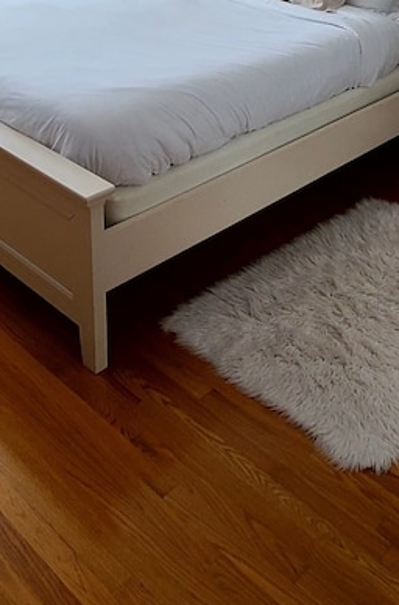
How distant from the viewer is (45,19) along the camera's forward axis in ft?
9.63

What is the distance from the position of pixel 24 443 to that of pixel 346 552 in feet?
2.63

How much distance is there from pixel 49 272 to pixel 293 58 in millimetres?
1052

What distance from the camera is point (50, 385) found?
230 centimetres

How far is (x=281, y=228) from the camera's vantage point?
3.07 meters

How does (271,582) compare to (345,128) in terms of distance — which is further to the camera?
(345,128)

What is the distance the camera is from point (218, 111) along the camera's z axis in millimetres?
2444

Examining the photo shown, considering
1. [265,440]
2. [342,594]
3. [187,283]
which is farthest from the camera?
[187,283]

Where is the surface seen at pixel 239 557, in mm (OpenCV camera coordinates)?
(82, 536, 1849)

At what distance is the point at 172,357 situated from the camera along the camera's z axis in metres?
2.42

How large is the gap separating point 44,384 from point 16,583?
65cm

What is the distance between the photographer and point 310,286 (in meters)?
2.72

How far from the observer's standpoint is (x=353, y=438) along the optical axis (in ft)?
7.05

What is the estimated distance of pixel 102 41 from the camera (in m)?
2.73

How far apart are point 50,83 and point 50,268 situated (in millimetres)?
535

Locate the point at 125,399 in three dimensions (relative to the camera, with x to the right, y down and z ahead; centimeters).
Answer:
(-20, 25, 227)

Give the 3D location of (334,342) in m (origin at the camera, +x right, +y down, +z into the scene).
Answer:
(0.38, 0.11, 2.46)

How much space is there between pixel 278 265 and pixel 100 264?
80cm

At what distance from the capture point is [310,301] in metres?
2.64

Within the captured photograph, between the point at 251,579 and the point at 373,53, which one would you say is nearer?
the point at 251,579

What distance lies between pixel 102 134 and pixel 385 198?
1464 mm

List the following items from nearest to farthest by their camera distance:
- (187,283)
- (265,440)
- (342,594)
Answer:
1. (342,594)
2. (265,440)
3. (187,283)

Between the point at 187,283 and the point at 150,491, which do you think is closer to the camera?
the point at 150,491
